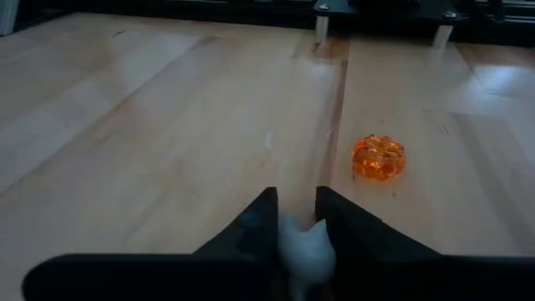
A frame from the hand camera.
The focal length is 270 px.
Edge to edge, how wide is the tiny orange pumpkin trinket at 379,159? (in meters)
0.025 meters
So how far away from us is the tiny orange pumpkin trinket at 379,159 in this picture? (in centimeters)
12.7 centimeters
